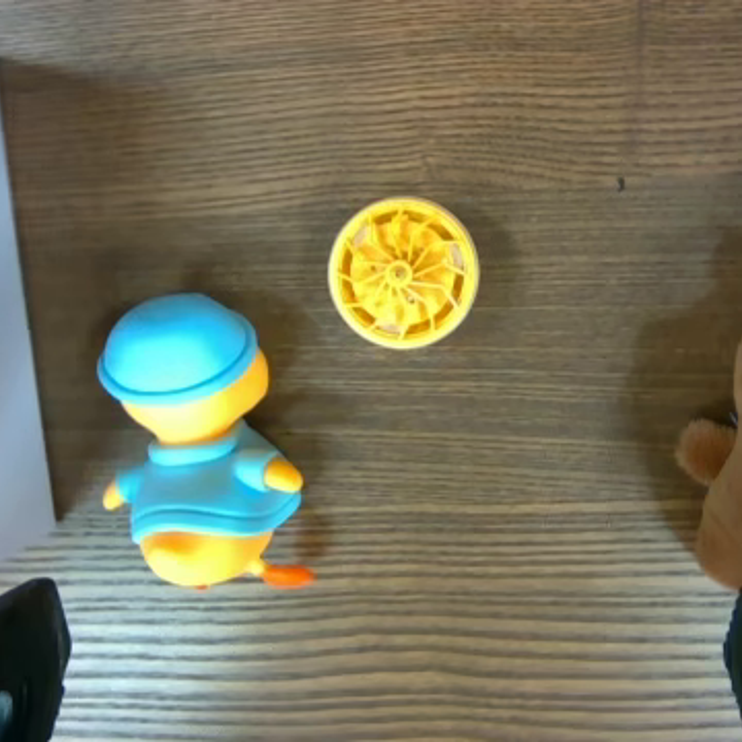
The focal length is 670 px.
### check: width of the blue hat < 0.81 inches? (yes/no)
no

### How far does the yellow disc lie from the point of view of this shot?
8.9 inches

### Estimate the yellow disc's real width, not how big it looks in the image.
2.0 inches

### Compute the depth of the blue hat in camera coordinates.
8.6 inches

